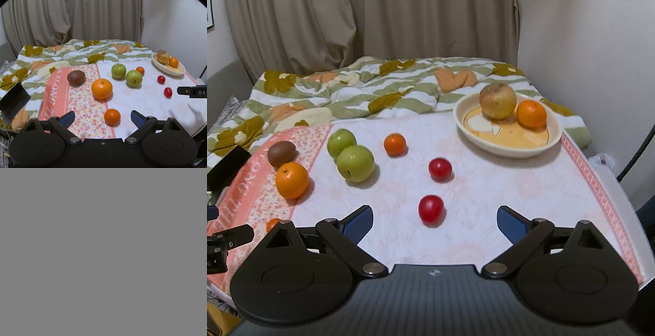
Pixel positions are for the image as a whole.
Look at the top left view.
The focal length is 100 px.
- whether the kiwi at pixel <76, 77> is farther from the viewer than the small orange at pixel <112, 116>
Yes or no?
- Yes.
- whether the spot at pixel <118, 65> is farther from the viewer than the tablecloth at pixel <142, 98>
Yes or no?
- Yes.
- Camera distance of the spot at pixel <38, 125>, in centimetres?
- That's 7.3 cm.
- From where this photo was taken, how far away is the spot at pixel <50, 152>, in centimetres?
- That's 4.3 cm.
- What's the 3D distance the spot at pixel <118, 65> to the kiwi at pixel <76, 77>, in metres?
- approx 0.142 m
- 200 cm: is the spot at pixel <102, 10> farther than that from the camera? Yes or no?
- No.
